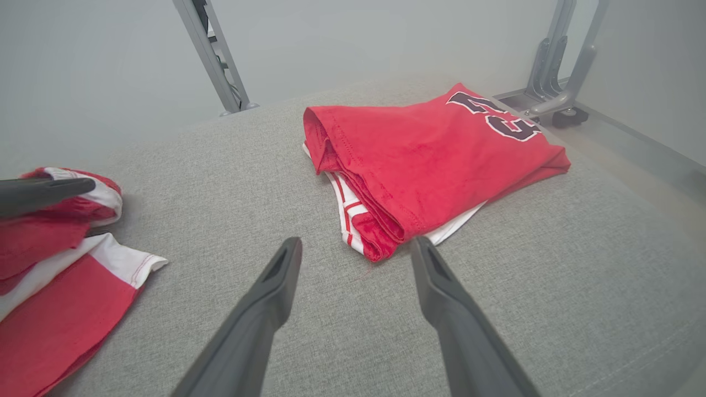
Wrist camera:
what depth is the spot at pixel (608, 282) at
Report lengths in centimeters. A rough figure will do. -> 17
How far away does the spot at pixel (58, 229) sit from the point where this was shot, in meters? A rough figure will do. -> 0.19
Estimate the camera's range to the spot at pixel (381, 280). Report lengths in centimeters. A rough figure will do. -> 19
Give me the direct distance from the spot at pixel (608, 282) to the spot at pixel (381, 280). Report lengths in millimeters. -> 150
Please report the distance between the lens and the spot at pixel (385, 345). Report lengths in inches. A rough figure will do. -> 6
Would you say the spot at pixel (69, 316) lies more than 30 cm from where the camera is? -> no
